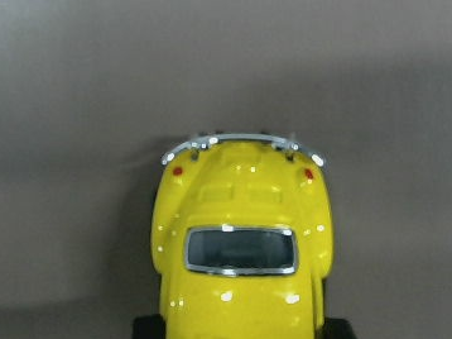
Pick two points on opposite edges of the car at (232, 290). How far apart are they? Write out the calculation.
Actual size ≈ 3.8 cm
Endpoints: (159, 290), (322, 290)
Size in pixels = 322 - 159 = 163 px
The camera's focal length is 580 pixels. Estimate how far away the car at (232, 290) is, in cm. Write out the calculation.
Distance from the camera = focal length · actual size / size in pixels = 580 · 3.8 / 163 = 13.5 cm
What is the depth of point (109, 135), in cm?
16.6
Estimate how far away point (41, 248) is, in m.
0.175
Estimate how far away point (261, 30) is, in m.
0.156
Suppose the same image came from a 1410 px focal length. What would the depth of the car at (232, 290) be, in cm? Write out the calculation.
Distance from the camera = focal length · actual size / size in pixels = 1410 · 3.8 / 163 = 32.9 cm
